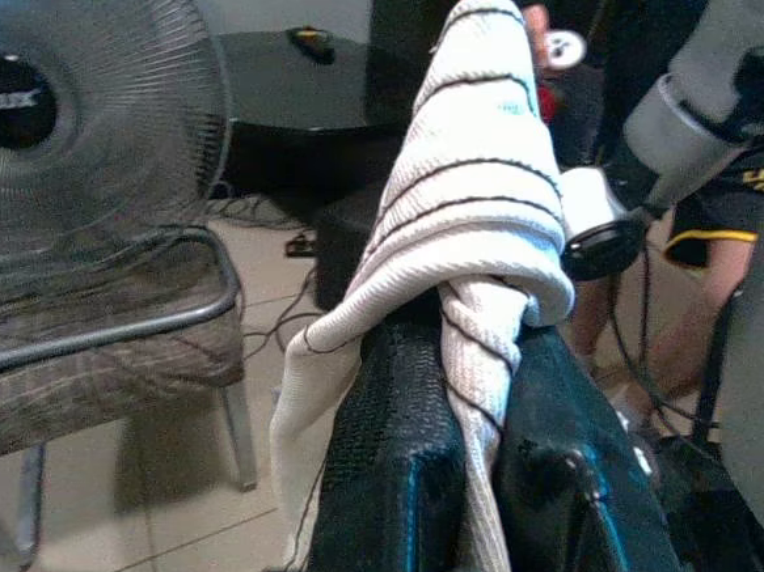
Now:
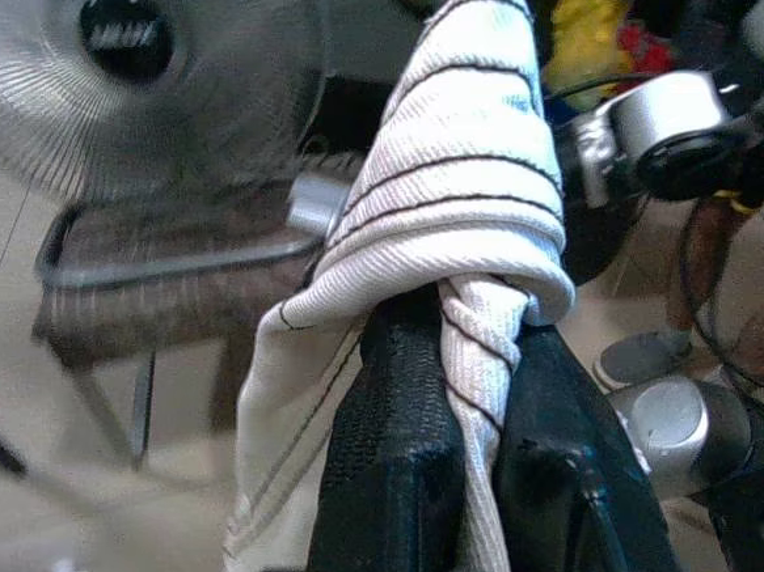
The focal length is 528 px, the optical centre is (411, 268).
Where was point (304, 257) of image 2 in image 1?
[215, 319]
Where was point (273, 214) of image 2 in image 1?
[178, 275]
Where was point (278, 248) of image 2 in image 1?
[186, 311]
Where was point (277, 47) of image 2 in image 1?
[175, 105]
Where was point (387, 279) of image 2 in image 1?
moved
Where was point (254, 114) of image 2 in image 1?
[153, 173]
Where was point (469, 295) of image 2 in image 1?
moved
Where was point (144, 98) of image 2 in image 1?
[28, 165]
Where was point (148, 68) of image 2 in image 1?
[31, 132]
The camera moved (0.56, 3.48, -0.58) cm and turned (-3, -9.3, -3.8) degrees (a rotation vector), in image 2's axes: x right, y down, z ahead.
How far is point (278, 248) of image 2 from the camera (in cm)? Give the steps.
In image 1: (186, 311)
Lens distortion: small
Without the rotation = (186, 311) rotated by (3, 9.3, 3.8) degrees = (281, 270)
Parallax in y = 270 − 248 = 22 px
Pixels from centre = 270 − 268 = 2 px
Depth = (focal length × move down − pixels from centre × move ahead) ÷ parallax = (528 × 3.48 − 2 × (-0.58)) ÷ 22 = (1837.44 − (-1.16)) ÷ 22 = 1838.6 ÷ 22 = 83.6 cm
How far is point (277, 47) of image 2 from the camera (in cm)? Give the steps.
In image 1: (175, 105)
Lens distortion: small
Without the rotation = (175, 105) rotated by (3, 9.3, 3.8) degrees = (280, 72)
Parallax in y = 72 − 47 = 25 px
Pixels from centre = 72 − 268 = -196 px
Depth = (focal length × move down − pixels from centre × move ahead) ÷ parallax = (528 × 3.48 − (-196) × (-0.58)) ÷ 25 = (1837.44 − 113.68) ÷ 25 = 1723.76 ÷ 25 = 69.0 cm
